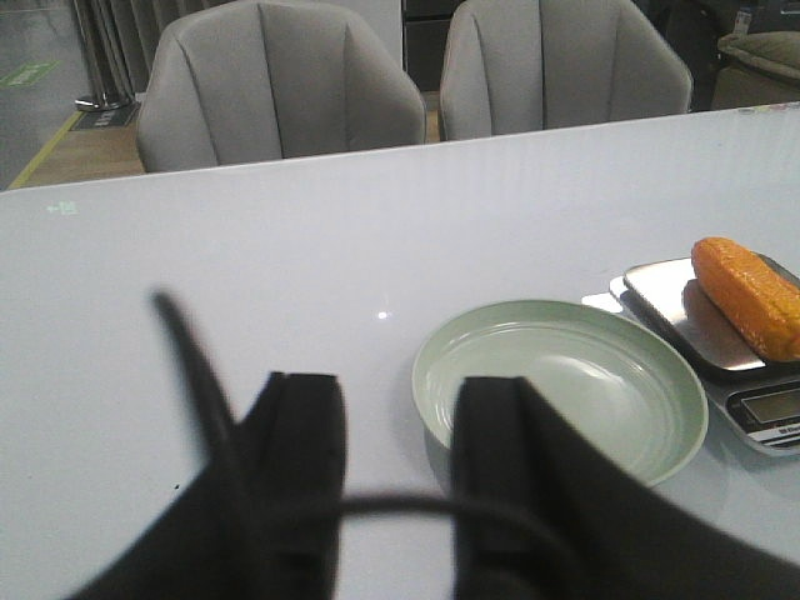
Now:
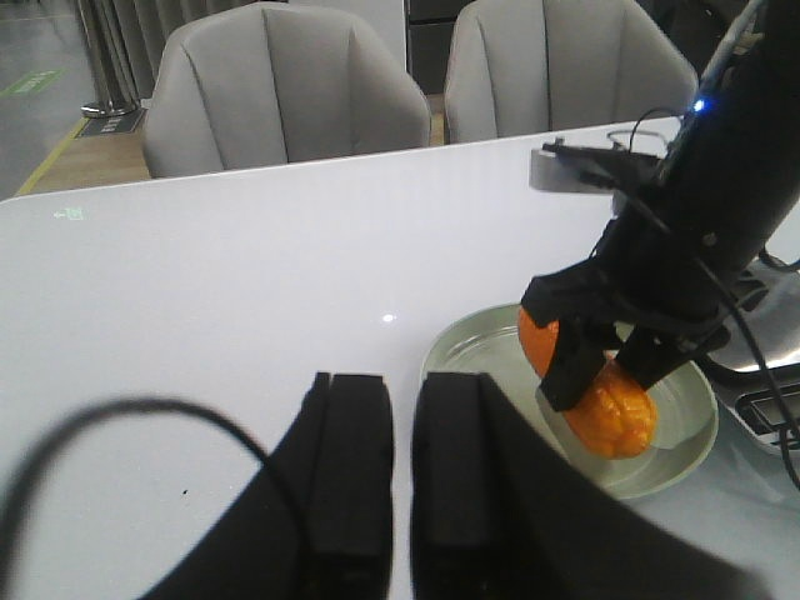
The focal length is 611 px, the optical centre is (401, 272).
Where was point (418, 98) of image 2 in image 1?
[413, 95]
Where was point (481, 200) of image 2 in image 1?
[476, 198]
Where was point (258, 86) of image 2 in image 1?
[253, 81]
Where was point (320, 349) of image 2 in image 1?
[312, 346]
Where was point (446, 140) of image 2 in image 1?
[441, 138]
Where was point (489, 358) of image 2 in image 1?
[481, 356]
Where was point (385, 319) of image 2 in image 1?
[379, 316]
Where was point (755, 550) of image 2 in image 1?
hidden
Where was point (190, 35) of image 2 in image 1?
[185, 29]
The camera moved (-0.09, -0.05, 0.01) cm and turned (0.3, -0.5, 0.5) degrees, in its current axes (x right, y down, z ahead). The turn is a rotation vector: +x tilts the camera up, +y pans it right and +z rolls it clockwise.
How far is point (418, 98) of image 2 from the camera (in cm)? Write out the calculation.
In image 1: (413, 95)
Lens distortion: small
With the camera's turn undone = (413, 95) rotated by (-0.3, 0.5, -0.5) degrees = (417, 98)
Shift in x = 417 - 418 = -1 px, too small to triangulate
Estimated depth ≈ 107.1 cm
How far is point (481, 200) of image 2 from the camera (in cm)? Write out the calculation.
In image 1: (476, 198)
Lens distortion: small
With the camera's turn undone = (476, 198) rotated by (-0.3, 0.5, -0.5) degrees = (481, 200)
Shift in x = 481 - 481 = 0 px, too small to triangulate
Estimated depth ≈ 76.0 cm
